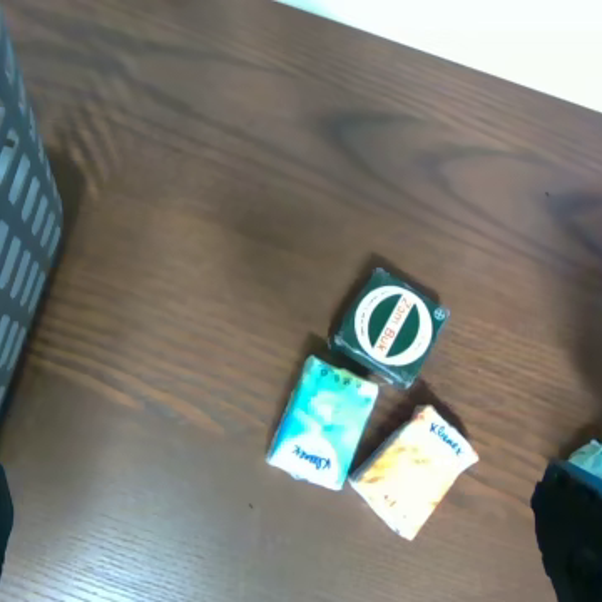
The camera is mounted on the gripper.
### To put the yellow snack bag at pixel x=407, y=475 dead centre, is aiming the camera a bit more to the right the correct fix?
Yes

### Suppose the yellow snack bag at pixel x=407, y=475 gets flicked horizontally so it crosses the whole picture before leaving. Does it go left or right?
Left

